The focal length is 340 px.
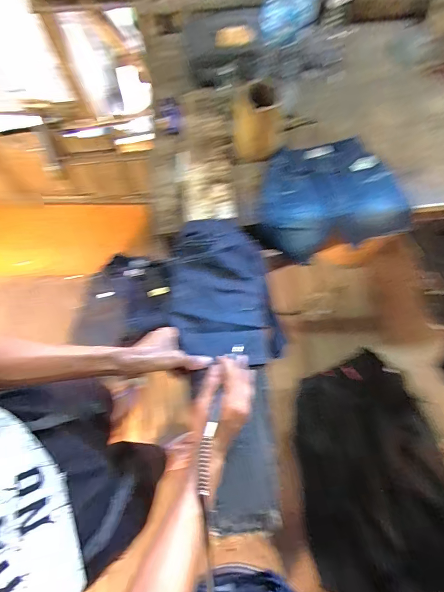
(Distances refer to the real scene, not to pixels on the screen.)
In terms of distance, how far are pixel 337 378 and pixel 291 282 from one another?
65.9cm

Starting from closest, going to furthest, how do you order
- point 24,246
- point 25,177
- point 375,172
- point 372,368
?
point 375,172, point 372,368, point 25,177, point 24,246

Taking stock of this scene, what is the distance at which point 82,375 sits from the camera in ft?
1.683

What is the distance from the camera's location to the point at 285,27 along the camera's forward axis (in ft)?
2.349

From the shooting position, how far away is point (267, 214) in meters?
0.755

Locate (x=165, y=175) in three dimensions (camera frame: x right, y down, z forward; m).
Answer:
(-0.135, -0.287, 0.816)

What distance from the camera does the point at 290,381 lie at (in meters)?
1.421

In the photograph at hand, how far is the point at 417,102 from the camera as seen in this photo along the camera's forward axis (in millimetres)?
879

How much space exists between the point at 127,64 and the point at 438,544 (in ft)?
6.961

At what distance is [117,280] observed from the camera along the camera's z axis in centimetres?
144.2

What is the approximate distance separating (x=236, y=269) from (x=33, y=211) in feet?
5.512

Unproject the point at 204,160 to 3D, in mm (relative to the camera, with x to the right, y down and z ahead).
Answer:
(-41, -321, 804)

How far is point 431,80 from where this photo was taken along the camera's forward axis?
2.961 ft

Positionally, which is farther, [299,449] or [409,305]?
[409,305]

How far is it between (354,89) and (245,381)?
2.738 feet

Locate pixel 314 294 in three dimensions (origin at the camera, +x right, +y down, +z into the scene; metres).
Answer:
(0.460, -0.006, 1.697)

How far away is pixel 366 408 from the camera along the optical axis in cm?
134.3

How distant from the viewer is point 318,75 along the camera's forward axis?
3.117ft

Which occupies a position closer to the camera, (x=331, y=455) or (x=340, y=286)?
(x=331, y=455)

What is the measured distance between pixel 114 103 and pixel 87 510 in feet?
4.924

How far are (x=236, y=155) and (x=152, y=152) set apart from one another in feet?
2.571

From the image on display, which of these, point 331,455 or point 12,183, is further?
point 12,183

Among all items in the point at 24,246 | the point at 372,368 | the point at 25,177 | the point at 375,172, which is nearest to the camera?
the point at 375,172
